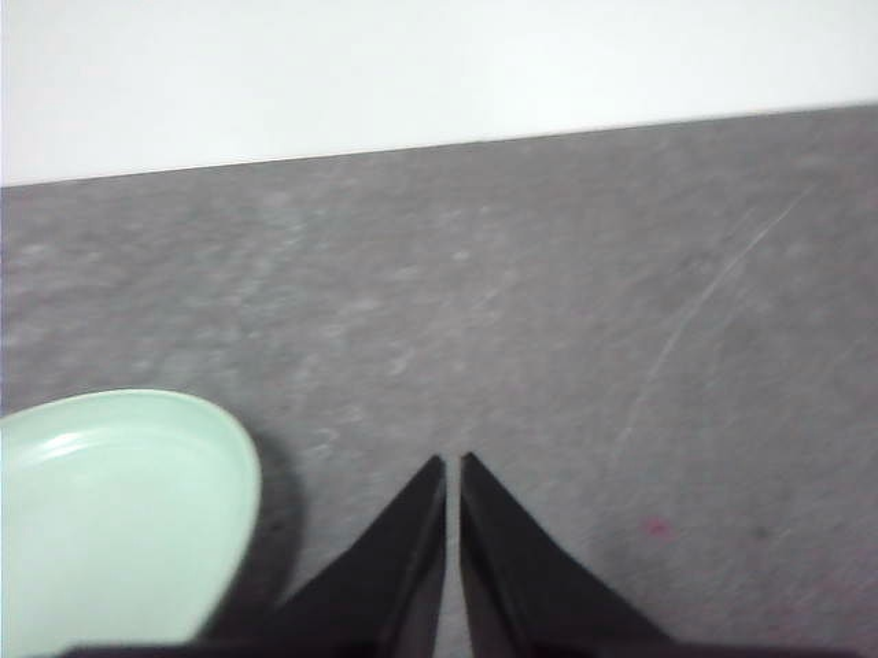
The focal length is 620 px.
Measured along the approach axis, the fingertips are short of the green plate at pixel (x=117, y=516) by 13 centimetres.
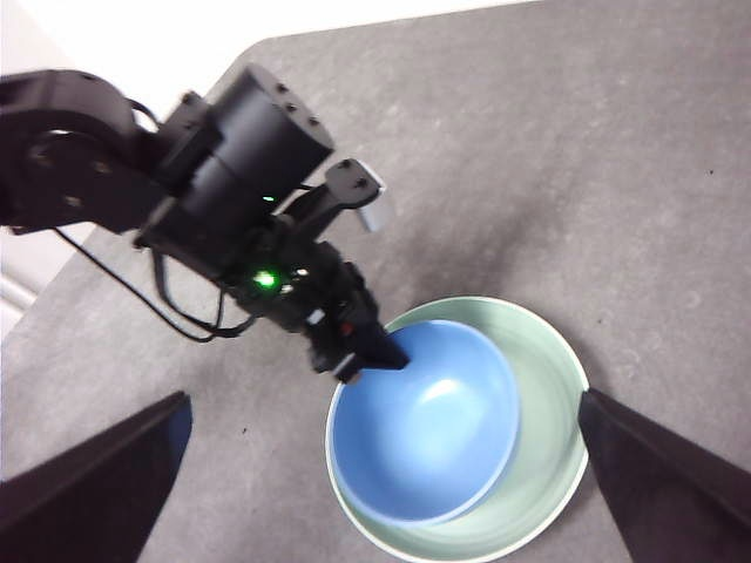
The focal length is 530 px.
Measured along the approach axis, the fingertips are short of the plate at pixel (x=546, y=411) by 22 centimetres.
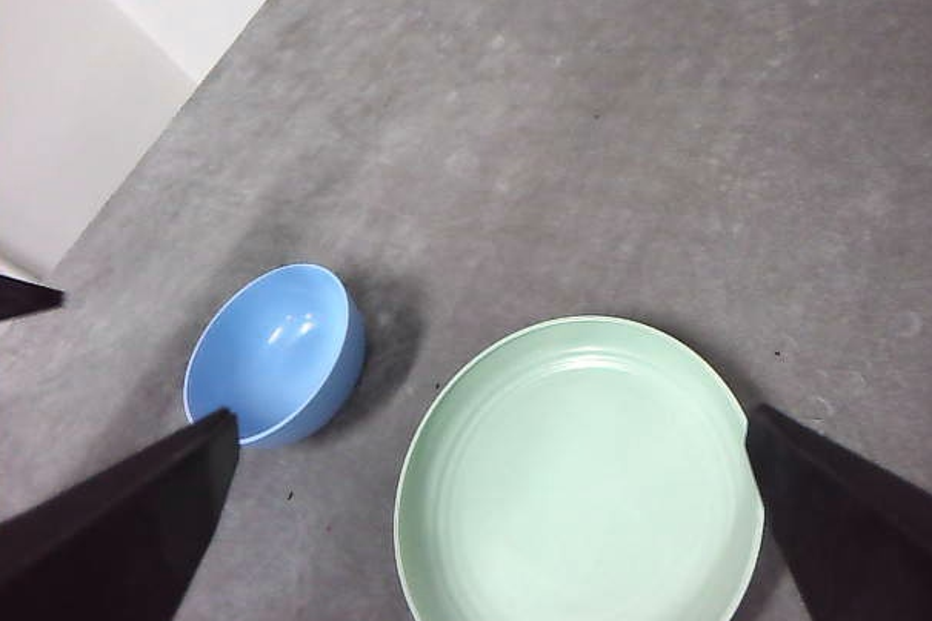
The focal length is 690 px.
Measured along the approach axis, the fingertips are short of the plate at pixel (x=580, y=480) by 21 centimetres.
